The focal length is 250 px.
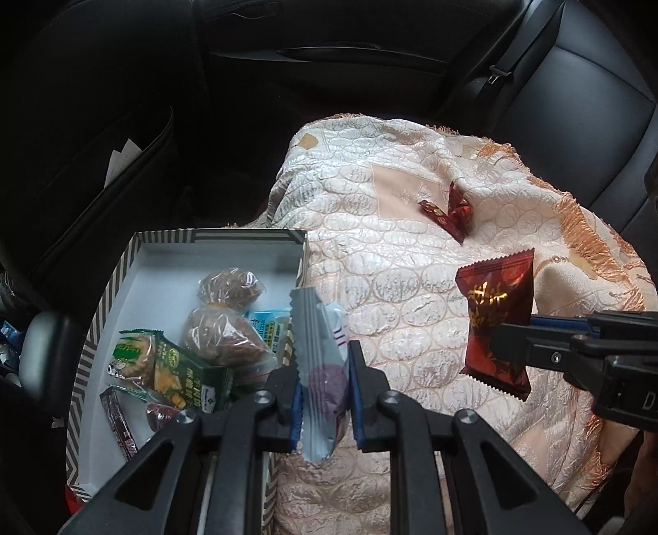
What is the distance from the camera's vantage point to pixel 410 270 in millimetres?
229

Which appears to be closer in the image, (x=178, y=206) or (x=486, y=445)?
(x=486, y=445)

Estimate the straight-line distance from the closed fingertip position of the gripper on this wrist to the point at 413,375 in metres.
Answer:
0.085

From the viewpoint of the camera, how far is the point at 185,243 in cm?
25.1

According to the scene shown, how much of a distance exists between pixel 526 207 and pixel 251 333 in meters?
0.371

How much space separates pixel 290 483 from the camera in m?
0.142

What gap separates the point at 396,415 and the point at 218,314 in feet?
0.473

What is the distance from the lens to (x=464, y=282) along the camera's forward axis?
4.89 inches

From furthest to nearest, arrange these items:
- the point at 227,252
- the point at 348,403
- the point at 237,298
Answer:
the point at 227,252
the point at 237,298
the point at 348,403

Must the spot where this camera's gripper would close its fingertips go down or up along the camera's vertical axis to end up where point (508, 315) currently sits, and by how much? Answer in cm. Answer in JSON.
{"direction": "up", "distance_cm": 1.8}

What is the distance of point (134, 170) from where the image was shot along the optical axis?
0.959 ft

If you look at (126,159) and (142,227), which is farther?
(142,227)

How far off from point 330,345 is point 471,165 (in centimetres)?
50.0

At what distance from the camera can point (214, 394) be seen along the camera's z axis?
0.140 meters

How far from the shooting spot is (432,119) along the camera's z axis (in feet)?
1.696

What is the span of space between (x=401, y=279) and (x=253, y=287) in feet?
0.429

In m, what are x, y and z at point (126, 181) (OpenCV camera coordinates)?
(-0.311, -0.159, 0.278)

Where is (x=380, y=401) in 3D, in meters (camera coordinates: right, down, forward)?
(0.018, 0.040, 0.076)

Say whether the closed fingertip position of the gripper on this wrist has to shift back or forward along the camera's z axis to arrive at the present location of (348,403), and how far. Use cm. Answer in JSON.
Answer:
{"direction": "back", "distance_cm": 3.8}

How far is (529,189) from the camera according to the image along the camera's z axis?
0.246m

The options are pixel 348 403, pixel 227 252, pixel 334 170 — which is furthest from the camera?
pixel 334 170

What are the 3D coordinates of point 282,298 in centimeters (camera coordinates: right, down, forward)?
(-3.9, 1.4, 22.9)

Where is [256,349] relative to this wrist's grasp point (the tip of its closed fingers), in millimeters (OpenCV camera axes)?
(-47, 10, 32)

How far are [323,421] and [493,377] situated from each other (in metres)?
0.095

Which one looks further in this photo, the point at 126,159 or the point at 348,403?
the point at 126,159

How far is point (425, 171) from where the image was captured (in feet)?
1.273

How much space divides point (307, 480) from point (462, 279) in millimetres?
169
